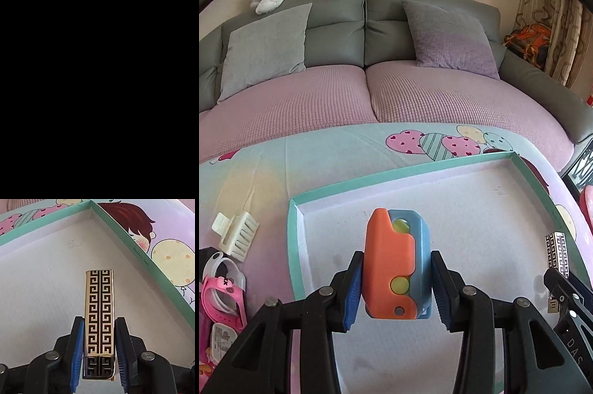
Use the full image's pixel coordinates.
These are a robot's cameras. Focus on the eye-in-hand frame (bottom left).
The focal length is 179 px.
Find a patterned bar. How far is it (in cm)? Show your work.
Position in the image: (99, 317)
Opposite edges: (85, 324), (114, 325)
Size in pixels = sqrt((114 - 85)^2 + (325 - 324)^2) = 29 px
Actual size: about 1.9 cm
Depth = focal length * actual size / size in pixels = 179 * 1.9 / 29 = 11.7 cm
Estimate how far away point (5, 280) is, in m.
0.199
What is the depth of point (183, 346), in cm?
13.8
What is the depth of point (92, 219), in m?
0.244
